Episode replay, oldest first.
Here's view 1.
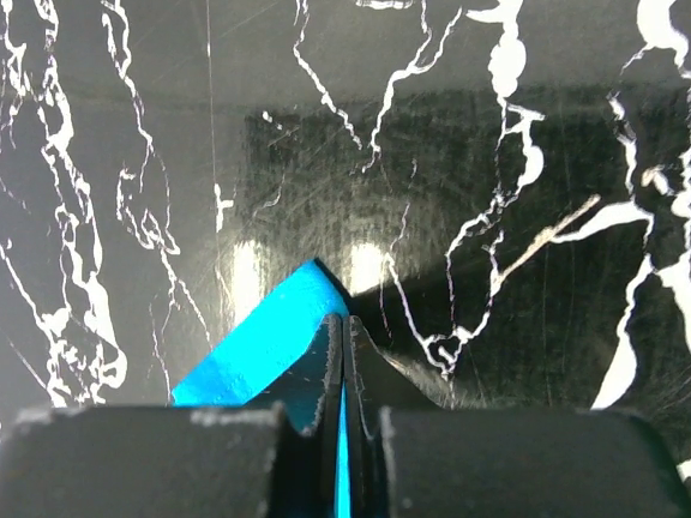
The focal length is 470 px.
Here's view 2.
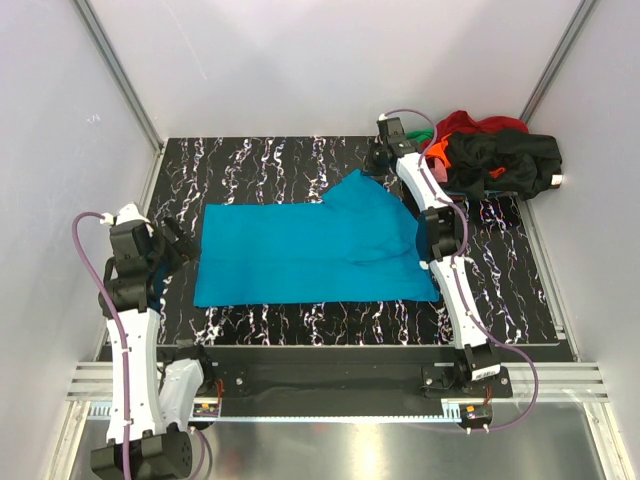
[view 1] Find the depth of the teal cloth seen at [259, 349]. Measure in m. 0.164
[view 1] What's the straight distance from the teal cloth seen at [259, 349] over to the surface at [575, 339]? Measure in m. 0.100
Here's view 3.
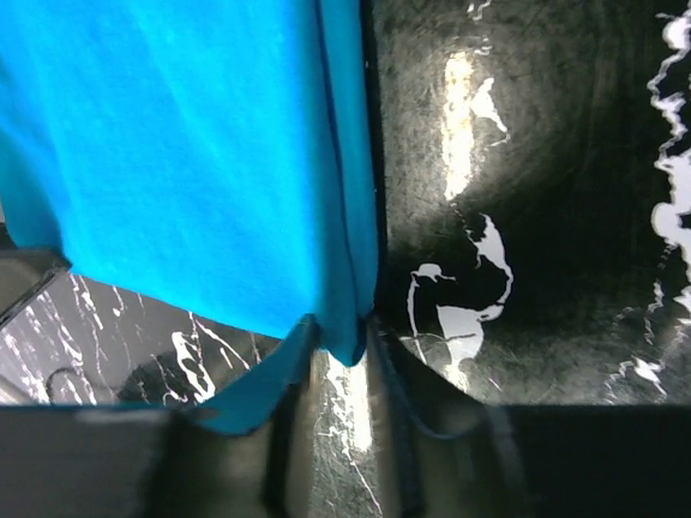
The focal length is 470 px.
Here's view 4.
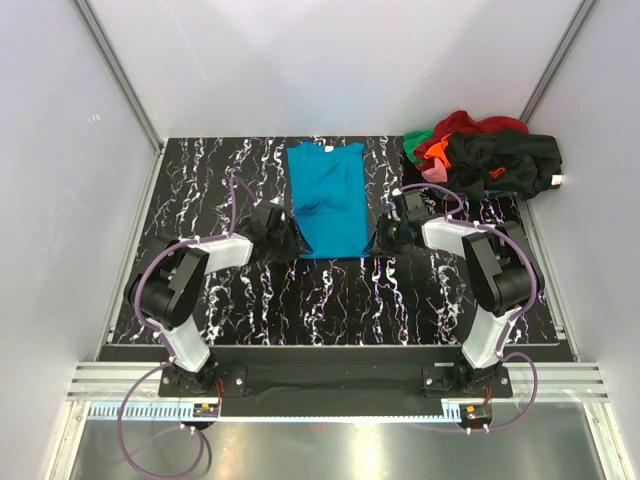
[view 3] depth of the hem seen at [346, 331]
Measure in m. 0.139
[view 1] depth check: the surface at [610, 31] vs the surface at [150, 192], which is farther surface at [150, 192]
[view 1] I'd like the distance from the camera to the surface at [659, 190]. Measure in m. 0.110
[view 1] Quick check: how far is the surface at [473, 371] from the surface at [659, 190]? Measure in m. 0.068
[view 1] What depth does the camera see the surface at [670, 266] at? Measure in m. 0.112
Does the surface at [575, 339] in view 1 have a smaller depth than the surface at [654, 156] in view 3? no
